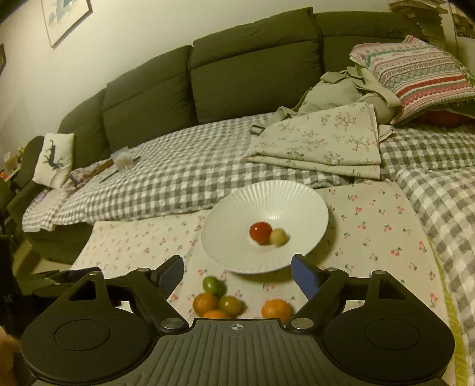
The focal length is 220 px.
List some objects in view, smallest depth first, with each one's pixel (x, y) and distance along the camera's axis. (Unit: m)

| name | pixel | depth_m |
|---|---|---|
| green cherry tomato | [230, 305] | 0.276 |
| green cherry tomato | [211, 284] | 0.311 |
| red cherry tomato | [260, 232] | 0.350 |
| white plate | [294, 207] | 0.389 |
| folded floral cloth | [343, 140] | 0.455 |
| beige bag | [352, 85] | 0.536 |
| green sofa | [264, 66] | 0.748 |
| white pillow | [54, 165] | 1.036 |

